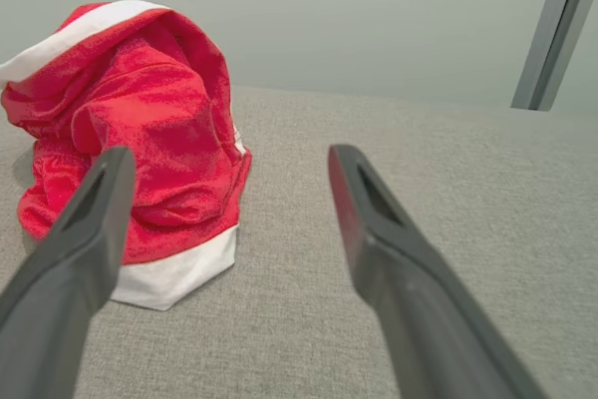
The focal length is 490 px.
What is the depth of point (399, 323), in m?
0.071
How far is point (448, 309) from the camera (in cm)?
6.6
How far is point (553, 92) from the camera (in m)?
0.757
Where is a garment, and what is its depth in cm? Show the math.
Position in the image: (122, 81)
Endpoints: (105, 3), (153, 307)
Apparent span = √((153 - 105)² + (307 - 3)²) = 308 px
Real span ≈ 16.5 cm
Depth = focal length · real span / apparent span = 490 · 16.5 / 308 = 26.2 cm
